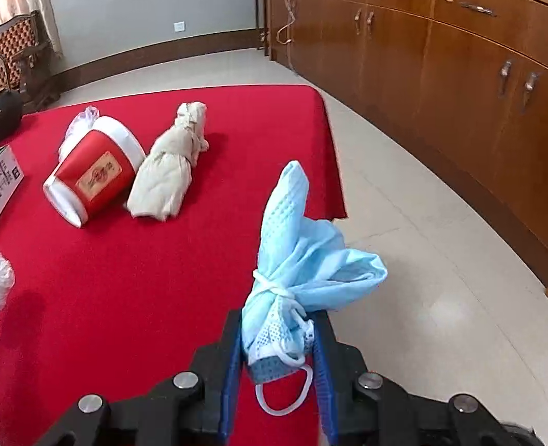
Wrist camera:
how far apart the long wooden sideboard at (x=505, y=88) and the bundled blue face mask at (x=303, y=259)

939mm

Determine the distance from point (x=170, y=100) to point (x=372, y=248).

625mm

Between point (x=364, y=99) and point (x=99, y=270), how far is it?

1406mm

